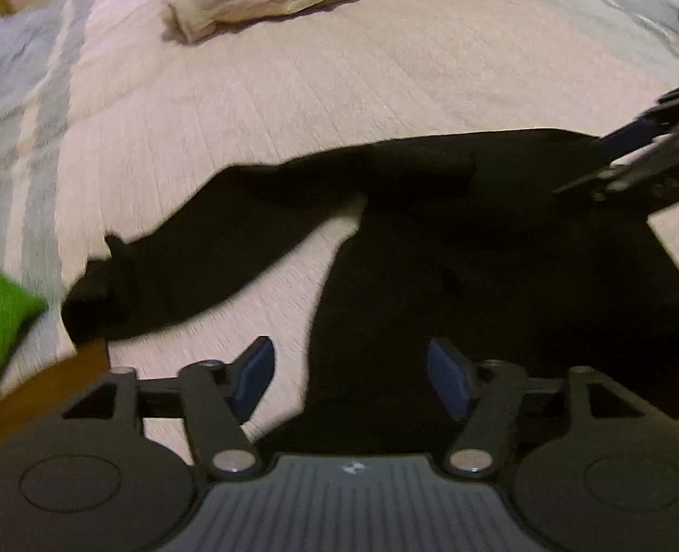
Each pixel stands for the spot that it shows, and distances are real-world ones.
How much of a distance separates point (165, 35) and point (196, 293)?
0.526m

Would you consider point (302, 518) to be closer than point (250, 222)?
Yes

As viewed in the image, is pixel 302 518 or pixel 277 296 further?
pixel 277 296

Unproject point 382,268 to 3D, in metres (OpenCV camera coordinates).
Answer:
(0.031, -0.005, 0.293)

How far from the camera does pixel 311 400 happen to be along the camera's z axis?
26.5 centimetres

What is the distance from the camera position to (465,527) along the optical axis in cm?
4.8

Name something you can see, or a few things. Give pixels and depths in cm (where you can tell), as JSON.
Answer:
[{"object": "pink bed", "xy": [309, 82], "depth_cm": 47.3}, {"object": "black garment", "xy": [499, 272]}]

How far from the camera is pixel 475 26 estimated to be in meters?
0.532

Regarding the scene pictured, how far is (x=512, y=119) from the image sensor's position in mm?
413

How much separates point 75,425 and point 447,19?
695 millimetres

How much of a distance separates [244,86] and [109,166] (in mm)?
205

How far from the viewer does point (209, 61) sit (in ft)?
1.726

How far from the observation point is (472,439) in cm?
6.8

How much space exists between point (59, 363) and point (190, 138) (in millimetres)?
294

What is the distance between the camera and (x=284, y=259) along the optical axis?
340 millimetres

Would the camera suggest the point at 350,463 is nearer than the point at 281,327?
Yes

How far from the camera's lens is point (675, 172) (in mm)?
139

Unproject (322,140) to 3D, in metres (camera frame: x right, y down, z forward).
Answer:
(-0.019, -0.144, 0.415)
